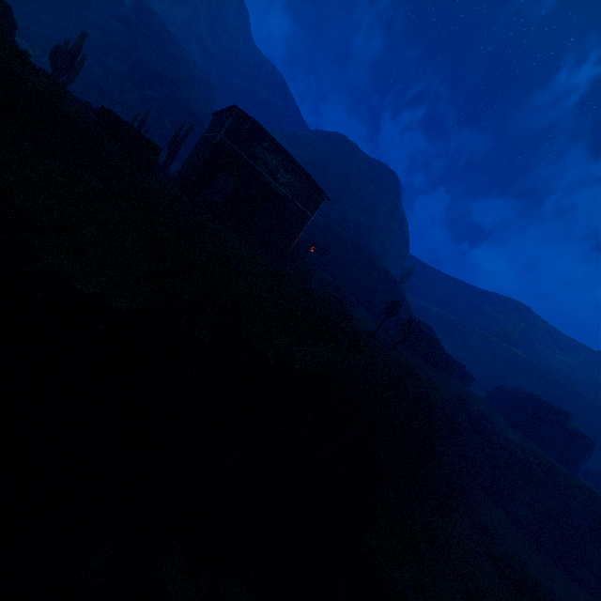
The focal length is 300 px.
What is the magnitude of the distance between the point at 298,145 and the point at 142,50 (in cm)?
2968

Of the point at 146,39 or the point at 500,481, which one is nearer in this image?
the point at 500,481

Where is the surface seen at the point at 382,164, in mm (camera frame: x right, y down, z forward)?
(19141, -31609, 70000)

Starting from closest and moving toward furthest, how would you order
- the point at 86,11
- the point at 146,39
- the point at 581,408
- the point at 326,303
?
the point at 326,303, the point at 86,11, the point at 146,39, the point at 581,408

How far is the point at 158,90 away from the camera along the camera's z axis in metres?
43.0

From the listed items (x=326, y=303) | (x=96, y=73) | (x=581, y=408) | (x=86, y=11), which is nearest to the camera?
(x=326, y=303)

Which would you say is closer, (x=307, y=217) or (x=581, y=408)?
(x=307, y=217)

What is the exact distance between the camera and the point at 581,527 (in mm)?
22578

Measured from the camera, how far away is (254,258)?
18297 millimetres

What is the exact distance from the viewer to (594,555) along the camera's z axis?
21625 millimetres

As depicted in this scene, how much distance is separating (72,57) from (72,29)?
30.3m

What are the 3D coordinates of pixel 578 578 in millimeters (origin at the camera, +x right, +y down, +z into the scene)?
(18922, 18922, 20422)

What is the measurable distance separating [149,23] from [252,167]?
4710 cm

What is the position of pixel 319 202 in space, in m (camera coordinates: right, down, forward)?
(1.72, -8.78, 26.88)

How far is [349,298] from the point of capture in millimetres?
36312

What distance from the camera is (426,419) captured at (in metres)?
18.3

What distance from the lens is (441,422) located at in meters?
19.5

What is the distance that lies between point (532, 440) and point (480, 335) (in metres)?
35.6

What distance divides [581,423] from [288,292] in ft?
192

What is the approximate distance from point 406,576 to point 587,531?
2185cm

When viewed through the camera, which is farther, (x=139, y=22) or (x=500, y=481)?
(x=139, y=22)

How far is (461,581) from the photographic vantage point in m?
12.4

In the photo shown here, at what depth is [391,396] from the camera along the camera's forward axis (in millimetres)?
16875
